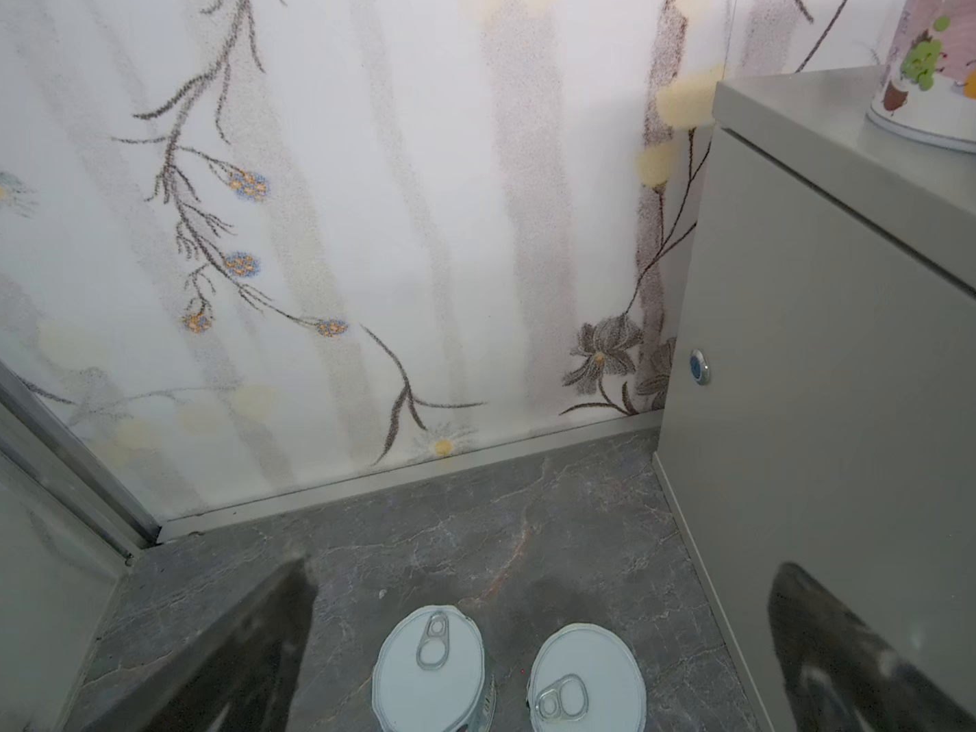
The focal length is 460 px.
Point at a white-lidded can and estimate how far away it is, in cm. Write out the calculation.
Pixel: (434, 687)
Edge pixels: (374, 668), (489, 668)
Size in the image = 489 - 374 = 115 px
True size ≈ 7.8 cm
Distance = focal length × true size / size in the image = 460 × 7.8 / 115 = 31.2 cm
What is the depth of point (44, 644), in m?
0.379
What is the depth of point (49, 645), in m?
0.382
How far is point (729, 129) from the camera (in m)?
0.269
